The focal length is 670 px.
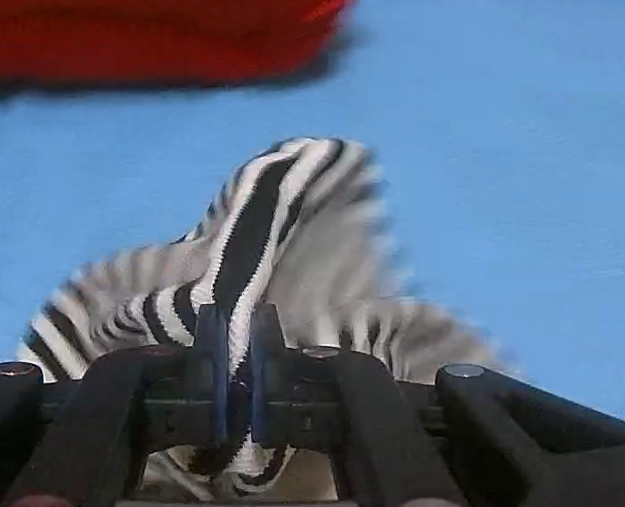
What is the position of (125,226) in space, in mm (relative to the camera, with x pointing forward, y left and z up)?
(337, 97, 13)

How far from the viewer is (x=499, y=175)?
0.40 m

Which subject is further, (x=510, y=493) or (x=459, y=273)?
(x=459, y=273)

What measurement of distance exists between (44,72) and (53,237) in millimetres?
130

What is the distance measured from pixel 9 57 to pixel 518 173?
327 mm

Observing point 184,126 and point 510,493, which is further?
point 184,126

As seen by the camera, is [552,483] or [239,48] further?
[239,48]

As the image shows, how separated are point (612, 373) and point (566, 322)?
0.04 m

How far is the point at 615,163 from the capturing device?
1.363 feet

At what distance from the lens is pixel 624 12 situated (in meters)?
0.58

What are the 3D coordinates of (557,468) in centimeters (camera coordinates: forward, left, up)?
(7.1, -2.9, -2.6)

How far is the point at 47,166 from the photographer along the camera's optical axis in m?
0.36

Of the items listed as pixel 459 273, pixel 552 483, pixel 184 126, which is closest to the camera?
pixel 552 483

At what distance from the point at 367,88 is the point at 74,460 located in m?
0.40

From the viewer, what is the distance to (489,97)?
451 millimetres

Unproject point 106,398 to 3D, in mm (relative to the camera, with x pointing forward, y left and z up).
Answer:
(89, 28, -21)

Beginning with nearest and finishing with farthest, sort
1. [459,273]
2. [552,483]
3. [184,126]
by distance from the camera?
[552,483]
[459,273]
[184,126]

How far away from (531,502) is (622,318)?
0.973ft

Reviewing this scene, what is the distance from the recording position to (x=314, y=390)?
0.350 ft

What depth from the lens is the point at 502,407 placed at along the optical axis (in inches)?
3.59

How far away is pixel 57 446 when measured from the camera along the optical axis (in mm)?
74

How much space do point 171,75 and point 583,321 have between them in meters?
0.29

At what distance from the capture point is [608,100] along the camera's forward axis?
467 millimetres
